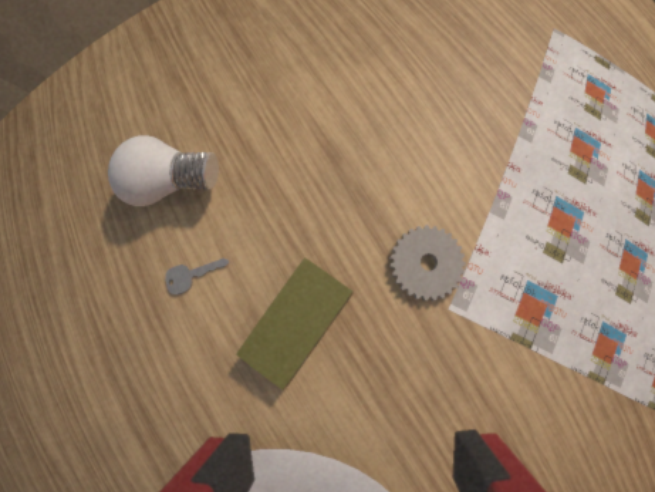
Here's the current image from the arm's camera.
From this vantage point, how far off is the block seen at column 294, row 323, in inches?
9.1 in
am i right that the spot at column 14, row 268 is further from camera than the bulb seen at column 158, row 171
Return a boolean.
true
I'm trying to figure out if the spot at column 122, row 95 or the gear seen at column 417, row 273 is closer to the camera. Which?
the gear seen at column 417, row 273
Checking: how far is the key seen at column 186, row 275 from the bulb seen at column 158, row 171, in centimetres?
7.4 cm
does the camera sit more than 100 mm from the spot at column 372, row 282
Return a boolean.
true
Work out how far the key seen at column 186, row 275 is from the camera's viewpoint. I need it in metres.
0.260 m
